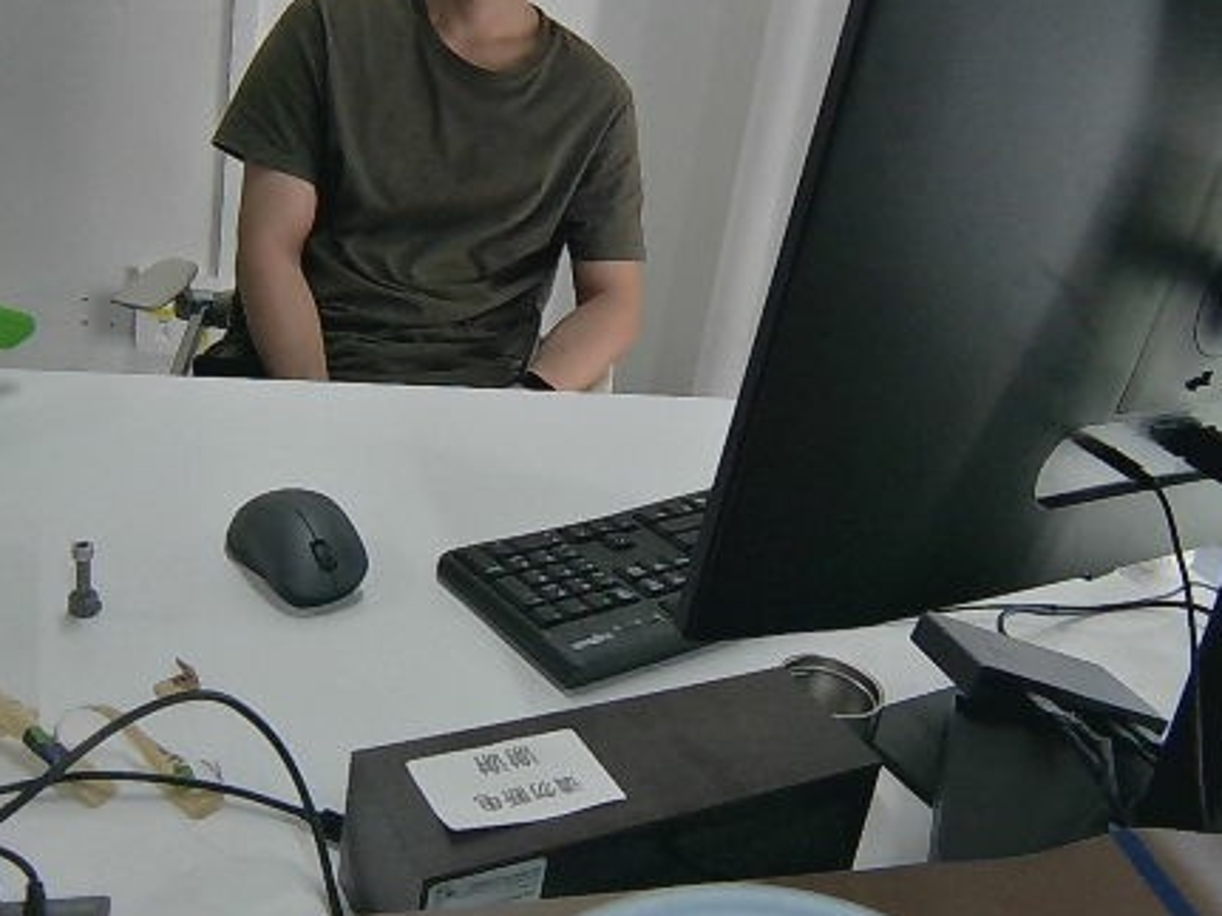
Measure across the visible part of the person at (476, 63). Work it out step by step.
Actual size ~ 42.5 cm
Edges: (256, 55), (616, 69)
Apparent size = sqrt((616 - 256)**2 + (69 - 55)**2) = 360 px
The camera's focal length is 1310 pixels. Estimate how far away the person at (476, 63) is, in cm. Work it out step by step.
Depth = focal length * actual size / apparent size = 1310 * 42.5 / 360 = 154.7 cm
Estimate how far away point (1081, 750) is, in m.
0.671
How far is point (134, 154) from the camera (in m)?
2.127
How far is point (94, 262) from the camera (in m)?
2.180
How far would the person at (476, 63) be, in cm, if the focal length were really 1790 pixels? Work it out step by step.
Depth = focal length * actual size / apparent size = 1790 * 42.5 / 360 = 211.3 cm
